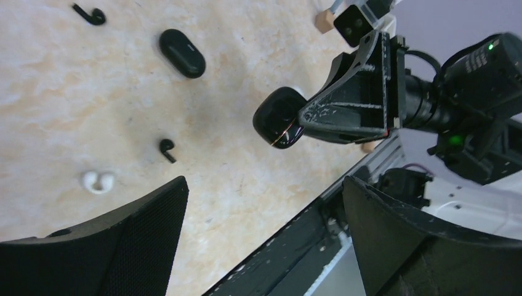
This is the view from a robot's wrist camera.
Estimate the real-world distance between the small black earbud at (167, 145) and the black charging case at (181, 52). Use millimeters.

115

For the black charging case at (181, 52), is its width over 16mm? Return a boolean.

true

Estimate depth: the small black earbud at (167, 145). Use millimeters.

316

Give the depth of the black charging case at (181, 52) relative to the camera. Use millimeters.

327

